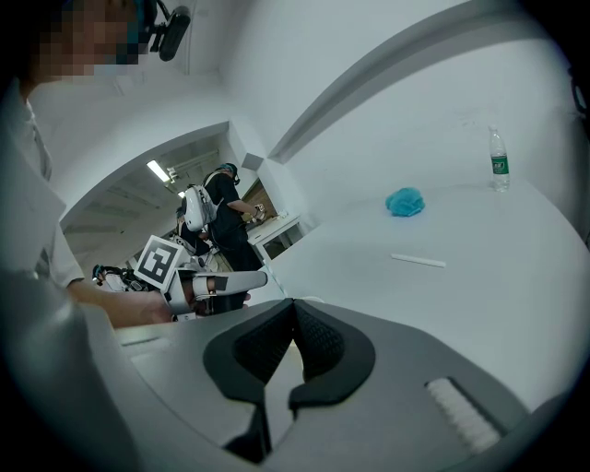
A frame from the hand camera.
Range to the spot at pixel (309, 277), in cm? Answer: about 40.9 cm
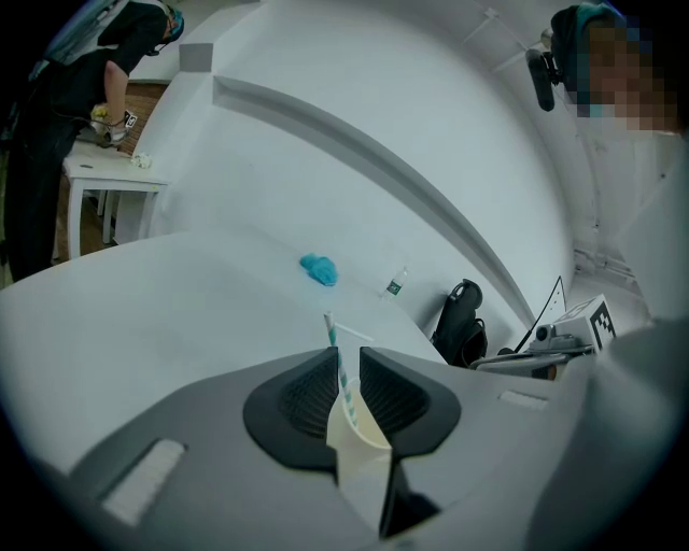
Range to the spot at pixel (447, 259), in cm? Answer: about 117.2 cm
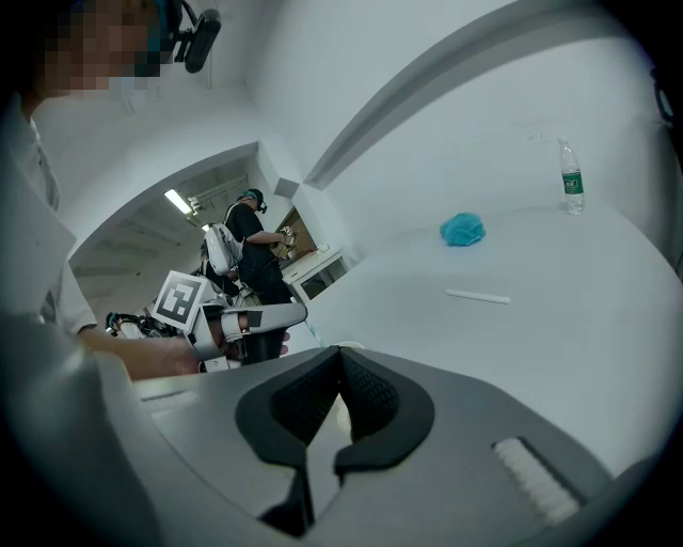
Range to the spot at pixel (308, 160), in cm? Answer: about 122.1 cm
